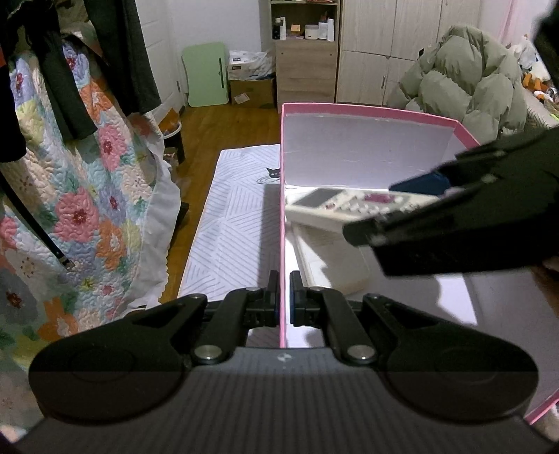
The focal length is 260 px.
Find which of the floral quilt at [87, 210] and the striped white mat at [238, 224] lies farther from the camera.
the floral quilt
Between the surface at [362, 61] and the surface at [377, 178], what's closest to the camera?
the surface at [377, 178]
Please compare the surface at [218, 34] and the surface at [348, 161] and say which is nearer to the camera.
the surface at [348, 161]
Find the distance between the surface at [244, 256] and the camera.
23.9cm
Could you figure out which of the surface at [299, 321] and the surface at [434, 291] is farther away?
the surface at [434, 291]
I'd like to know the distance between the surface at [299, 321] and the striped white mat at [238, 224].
18.3cm
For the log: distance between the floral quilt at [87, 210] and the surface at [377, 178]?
67.5cm
